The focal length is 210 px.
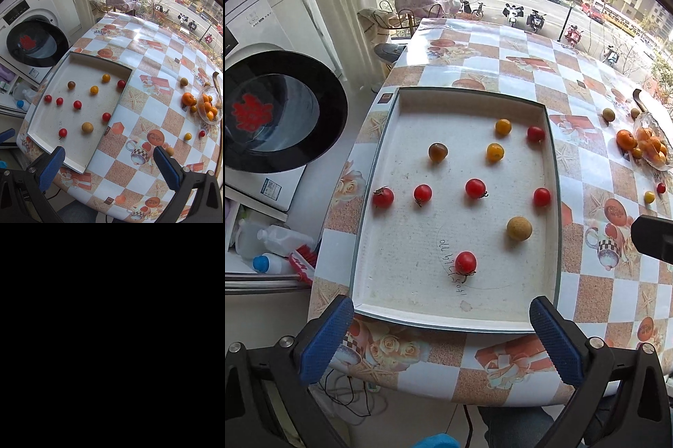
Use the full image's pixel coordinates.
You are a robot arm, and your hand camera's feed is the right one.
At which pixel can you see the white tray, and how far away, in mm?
[551,165], 234 mm

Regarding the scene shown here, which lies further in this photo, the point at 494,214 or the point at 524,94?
the point at 524,94

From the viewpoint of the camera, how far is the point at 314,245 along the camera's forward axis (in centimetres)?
74.9

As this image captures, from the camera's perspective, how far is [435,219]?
0.773ft

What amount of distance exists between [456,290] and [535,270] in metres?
0.092

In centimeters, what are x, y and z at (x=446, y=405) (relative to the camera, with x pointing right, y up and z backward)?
(-0.2, -73.6, -63.4)

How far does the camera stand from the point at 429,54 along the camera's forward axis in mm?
321

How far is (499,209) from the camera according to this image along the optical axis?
239 mm

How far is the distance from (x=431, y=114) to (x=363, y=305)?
265 mm

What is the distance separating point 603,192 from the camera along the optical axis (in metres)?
0.253

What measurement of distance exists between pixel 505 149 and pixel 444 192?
0.335 ft

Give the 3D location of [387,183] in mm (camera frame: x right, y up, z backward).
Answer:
(-74, 50, -248)

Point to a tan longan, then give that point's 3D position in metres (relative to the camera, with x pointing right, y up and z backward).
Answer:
[518,228], at (0.072, -0.004, -0.211)

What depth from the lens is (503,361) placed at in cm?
19.7

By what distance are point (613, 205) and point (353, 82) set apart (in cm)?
131.3

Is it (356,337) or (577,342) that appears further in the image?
(356,337)

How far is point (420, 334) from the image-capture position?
20.6 centimetres

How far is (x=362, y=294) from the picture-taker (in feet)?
0.701

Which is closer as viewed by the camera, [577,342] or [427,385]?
[577,342]
